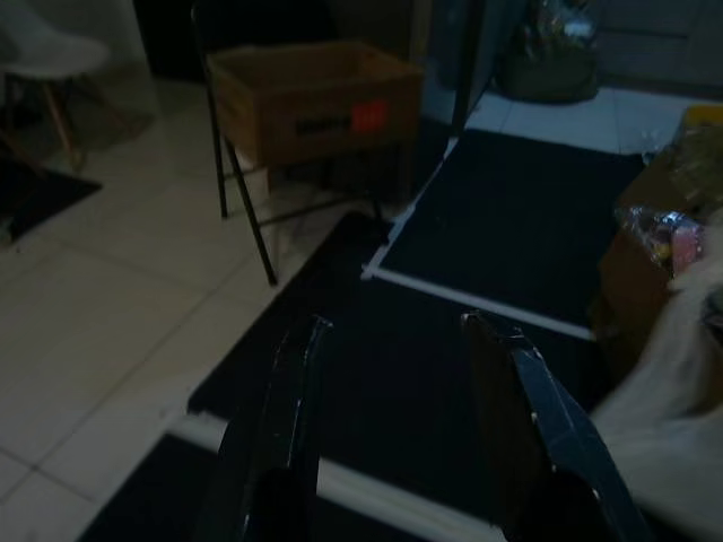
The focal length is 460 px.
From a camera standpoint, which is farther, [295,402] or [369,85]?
[369,85]

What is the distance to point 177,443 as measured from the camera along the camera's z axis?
0.92m

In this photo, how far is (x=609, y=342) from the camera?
1092 mm

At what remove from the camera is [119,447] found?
92.9cm

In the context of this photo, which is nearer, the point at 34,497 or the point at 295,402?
the point at 295,402

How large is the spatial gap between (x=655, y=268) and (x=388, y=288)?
0.63 metres

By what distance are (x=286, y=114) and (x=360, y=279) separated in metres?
0.52

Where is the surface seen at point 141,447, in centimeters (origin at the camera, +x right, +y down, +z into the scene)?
(-45.0, 36.3, 92.7)

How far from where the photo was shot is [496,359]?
8.4 centimetres

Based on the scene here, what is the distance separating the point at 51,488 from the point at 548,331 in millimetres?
1128

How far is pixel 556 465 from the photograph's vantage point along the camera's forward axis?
63 millimetres

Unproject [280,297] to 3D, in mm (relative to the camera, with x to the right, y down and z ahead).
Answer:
(-228, 80, 1251)

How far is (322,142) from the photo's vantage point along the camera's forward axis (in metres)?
1.05

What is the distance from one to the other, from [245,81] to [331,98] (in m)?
0.31

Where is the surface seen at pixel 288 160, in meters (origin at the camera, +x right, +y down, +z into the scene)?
(-0.171, -0.240, 1.037)

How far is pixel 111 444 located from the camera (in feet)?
3.07

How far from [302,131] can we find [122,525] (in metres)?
0.83

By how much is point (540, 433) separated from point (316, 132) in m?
1.02

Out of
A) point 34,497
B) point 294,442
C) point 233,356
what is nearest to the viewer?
point 294,442

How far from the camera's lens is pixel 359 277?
1.32m

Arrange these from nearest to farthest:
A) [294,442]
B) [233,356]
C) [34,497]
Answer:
[294,442] → [34,497] → [233,356]

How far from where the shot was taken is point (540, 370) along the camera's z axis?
78mm

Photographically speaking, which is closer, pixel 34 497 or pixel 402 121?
pixel 34 497
